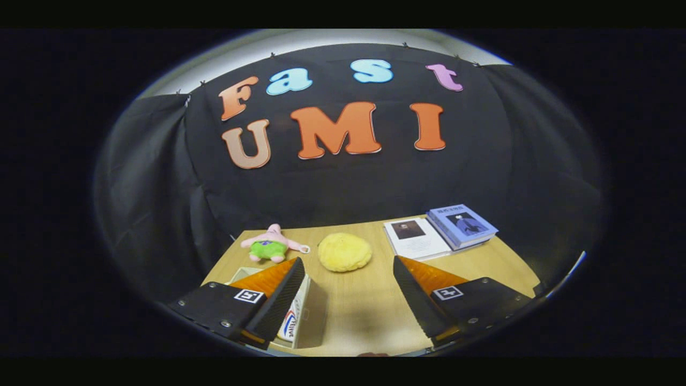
I'd like to know the width of the yellow plush cushion at x=344, y=248.
A) 8.4 cm
B) 4.4 cm
C) 16.1 cm
D) 30.9 cm
Answer: C
Which of the yellow plush cushion at x=344, y=248 and the white book at x=418, y=243 is the camera farther from?
A) the white book
B) the yellow plush cushion
Answer: A
